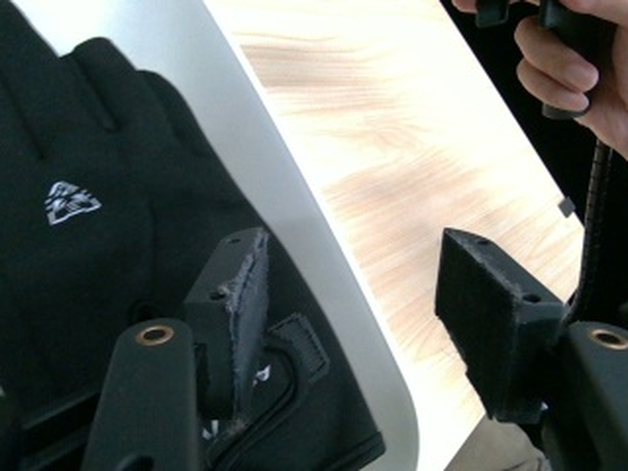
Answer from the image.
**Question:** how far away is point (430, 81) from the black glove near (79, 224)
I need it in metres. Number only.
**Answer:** 0.483

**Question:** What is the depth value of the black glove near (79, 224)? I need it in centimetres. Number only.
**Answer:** 13.2

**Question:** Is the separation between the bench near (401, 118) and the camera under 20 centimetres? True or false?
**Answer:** False.

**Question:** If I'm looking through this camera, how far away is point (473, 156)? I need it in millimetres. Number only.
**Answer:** 504

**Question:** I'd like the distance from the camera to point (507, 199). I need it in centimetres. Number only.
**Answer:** 50.7

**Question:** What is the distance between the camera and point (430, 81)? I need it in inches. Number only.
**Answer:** 20.5

